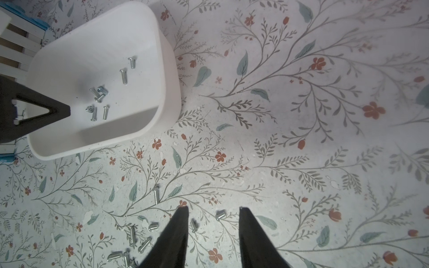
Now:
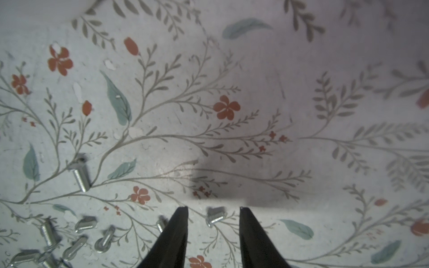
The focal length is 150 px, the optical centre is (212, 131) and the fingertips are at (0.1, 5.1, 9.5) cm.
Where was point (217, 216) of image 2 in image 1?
[221, 216]
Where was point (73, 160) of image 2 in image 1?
[153, 187]
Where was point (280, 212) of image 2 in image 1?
[254, 211]
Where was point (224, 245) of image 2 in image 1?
[228, 238]
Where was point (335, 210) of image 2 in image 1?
[283, 207]
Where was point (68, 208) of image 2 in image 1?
[145, 218]
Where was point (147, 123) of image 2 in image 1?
[188, 166]
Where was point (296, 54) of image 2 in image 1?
[243, 133]
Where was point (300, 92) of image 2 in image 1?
[248, 147]
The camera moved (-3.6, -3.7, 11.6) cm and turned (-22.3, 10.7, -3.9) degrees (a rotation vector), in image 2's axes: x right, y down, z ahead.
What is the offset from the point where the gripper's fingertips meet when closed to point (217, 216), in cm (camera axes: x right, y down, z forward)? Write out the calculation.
Match in image 1: (221, 216)
Lens distortion: small
With the camera's turn undone = (221, 216) rotated by (22.3, -10.7, 3.9) degrees = (190, 150)
Shift in y = 150 − 216 = -66 px
Pixels from centre = 150 − 131 = 19 px
Depth = (focal length × move down − pixels from centre × move ahead) ÷ shift = (150 × (-3.7) − 19 × 11.6) ÷ (-66) = (-555 − 220.4) ÷ (-66) = -775.4 ÷ (-66) = 11.7 cm
Right of the camera ≈ 0.4 cm
Down from the camera ≈ 6.2 cm
From the fingertips = (right, down, depth) − fingertips = (0.4, 6.2, 11.7) − (0.1, 5.1, 9.5) = (0.3, 1.1, 2.2) cm
Between the fingers? no
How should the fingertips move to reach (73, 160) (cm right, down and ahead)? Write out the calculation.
Match in image 1: (153, 187)
Lens distortion: small
With the camera's turn undone = (153, 187) rotated by (22.3, -10.7, 3.9) degrees = (121, 123)
Shift in x = 121 − 73 = 48 px
Pixels from centre = 121 − 212 = -91 px
Depth = (focal length × move right − pixels from centre × move ahead) ÷ shift = (150 × (-3.6) − (-91) × 11.6) ÷ 48 = (-540 − (-1055.6)) ÷ 48 = 515.6 ÷ 48 = 10.7 cm
Right of the camera = (x − centre x) × depth ÷ focal length = (73 − 212) × 10.7 ÷ 150 = -9.9 cm
Down from the camera = (y − centre y) × depth ÷ focal length = (160 − 131) × 10.7 ÷ 150 = 2.1 cm
From the fingertips = (right, down, depth) − fingertips = (-9.9, 2.1, 10.7) − (0.1, 5.1, 9.5) = (-10.0, -3.0, 1.2) cm
Between the fingers? no
